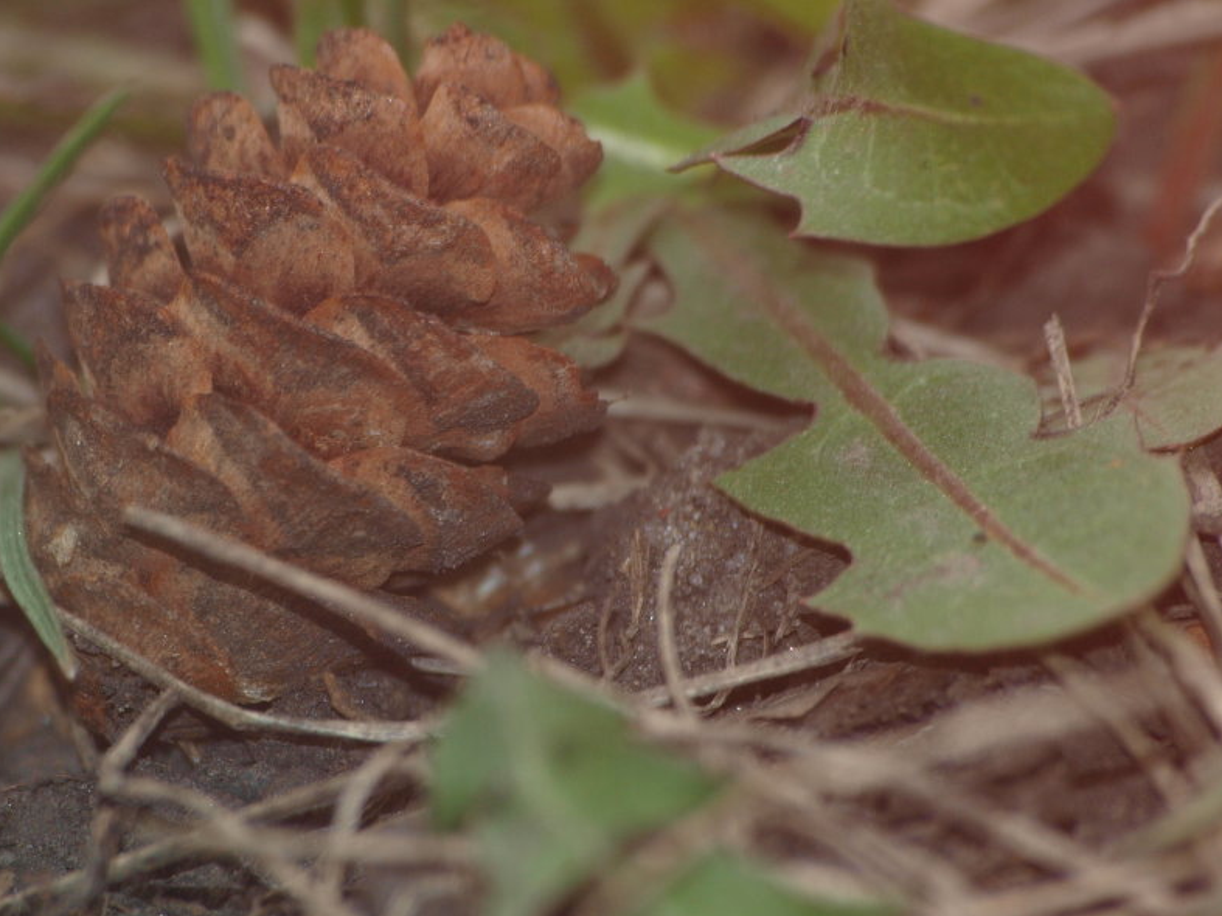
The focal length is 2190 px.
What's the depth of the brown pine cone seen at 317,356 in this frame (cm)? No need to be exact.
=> 12 cm
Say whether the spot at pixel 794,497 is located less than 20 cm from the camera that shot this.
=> yes
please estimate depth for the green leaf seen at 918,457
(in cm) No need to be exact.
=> 13 cm
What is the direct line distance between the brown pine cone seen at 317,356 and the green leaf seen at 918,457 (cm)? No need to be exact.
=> 4 cm
